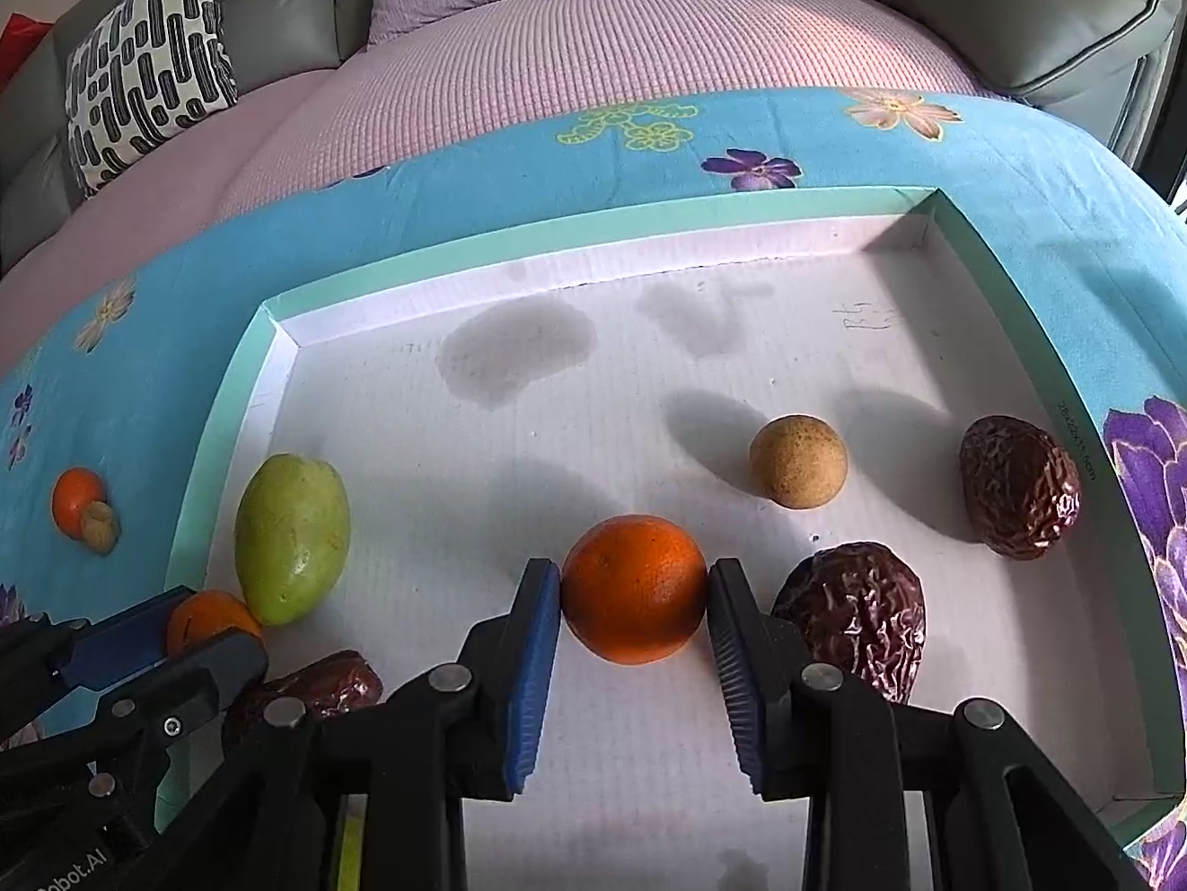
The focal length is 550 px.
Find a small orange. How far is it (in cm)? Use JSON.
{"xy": [632, 579], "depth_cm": 11.6}
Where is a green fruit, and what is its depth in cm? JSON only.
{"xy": [294, 519], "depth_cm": 13.4}
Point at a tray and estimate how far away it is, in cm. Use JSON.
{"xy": [497, 393], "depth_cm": 18.8}
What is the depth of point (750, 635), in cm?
9.2
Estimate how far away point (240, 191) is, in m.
0.376
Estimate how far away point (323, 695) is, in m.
0.117
